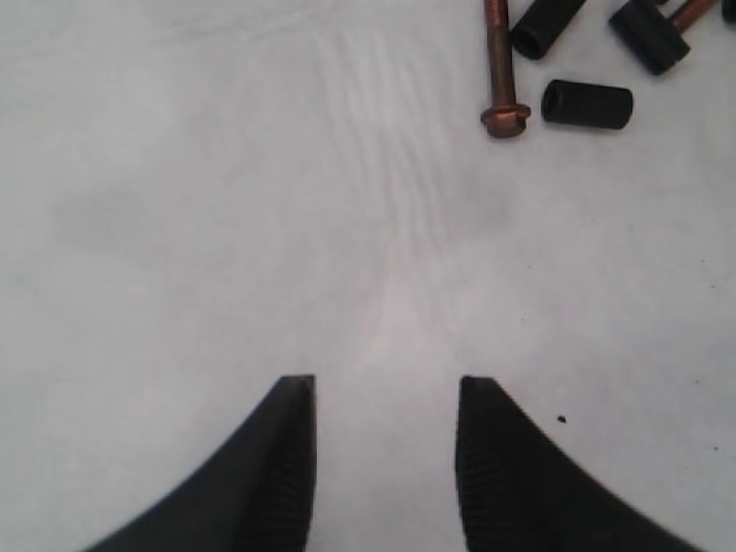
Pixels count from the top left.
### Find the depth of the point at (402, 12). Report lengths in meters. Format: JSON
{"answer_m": 0.277}

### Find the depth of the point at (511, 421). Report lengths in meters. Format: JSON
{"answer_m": 0.097}

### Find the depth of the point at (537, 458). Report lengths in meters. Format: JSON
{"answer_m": 0.087}

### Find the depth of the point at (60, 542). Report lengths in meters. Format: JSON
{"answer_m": 0.247}

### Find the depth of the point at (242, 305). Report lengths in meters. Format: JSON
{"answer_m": 0.266}

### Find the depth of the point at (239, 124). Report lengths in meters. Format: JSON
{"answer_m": 0.267}

